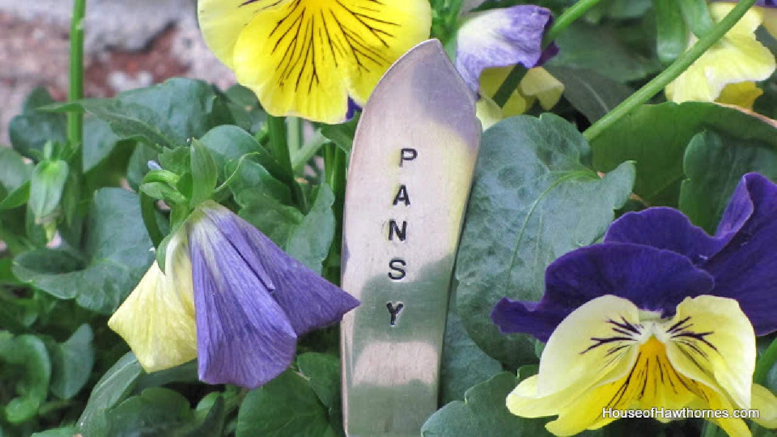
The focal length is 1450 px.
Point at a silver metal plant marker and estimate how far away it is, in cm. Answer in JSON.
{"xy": [404, 239], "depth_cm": 26.5}
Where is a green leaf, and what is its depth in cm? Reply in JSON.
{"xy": [528, 219], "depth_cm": 26.4}
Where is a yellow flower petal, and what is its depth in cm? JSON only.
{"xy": [643, 365], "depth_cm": 24.8}
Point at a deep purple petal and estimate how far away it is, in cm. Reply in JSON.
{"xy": [605, 278], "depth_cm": 23.8}
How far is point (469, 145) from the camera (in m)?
0.263
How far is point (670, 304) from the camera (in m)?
0.241
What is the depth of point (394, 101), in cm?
26.1
